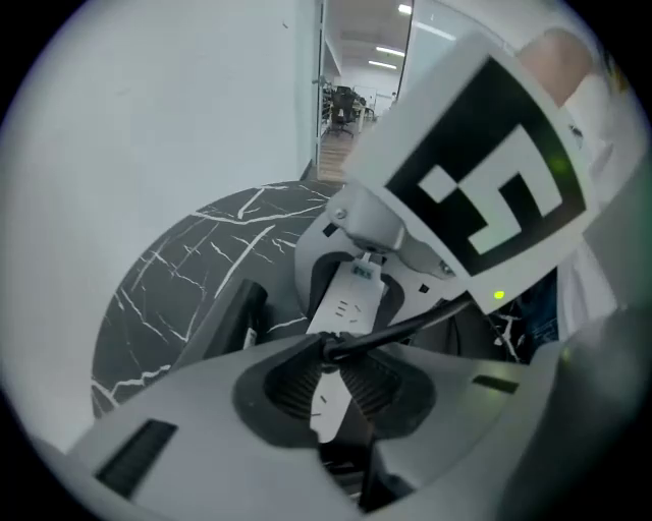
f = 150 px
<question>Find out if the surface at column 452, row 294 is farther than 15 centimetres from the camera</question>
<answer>Nope</answer>
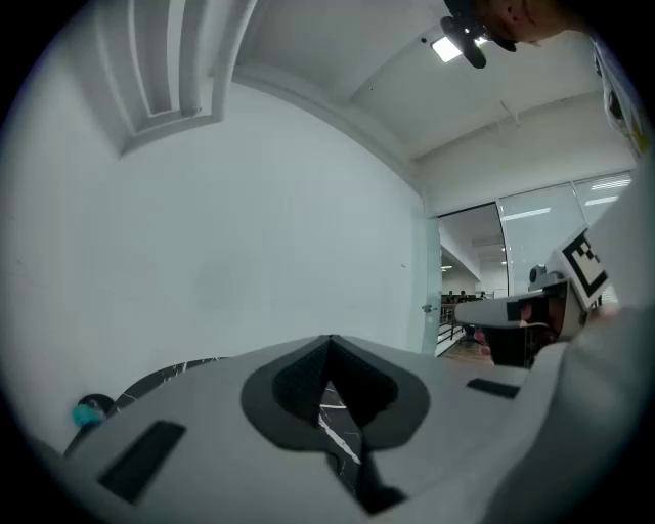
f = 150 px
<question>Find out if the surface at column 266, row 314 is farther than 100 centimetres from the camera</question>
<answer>Nope</answer>
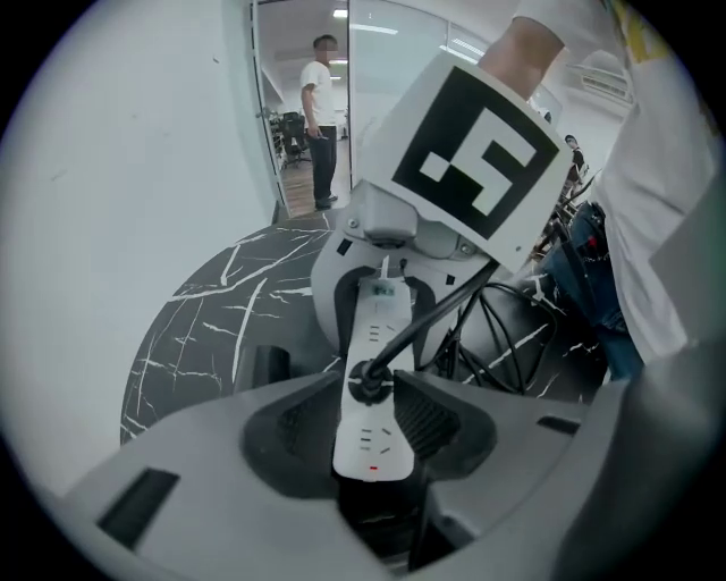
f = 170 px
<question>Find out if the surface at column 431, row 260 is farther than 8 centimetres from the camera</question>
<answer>Yep</answer>
